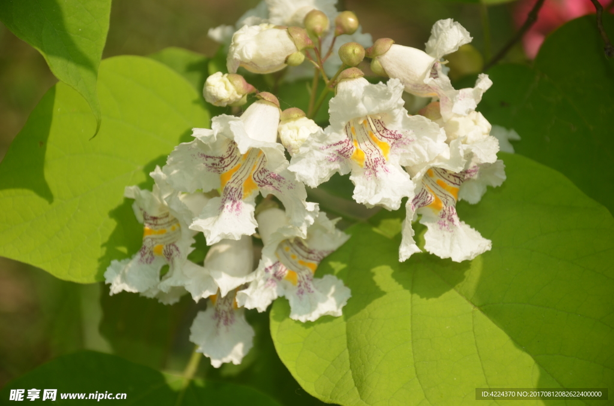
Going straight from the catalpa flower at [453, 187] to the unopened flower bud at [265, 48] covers 2.6 inches.
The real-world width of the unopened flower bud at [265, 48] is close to 0.6 inches.
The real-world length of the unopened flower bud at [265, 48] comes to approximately 0.9 inches.
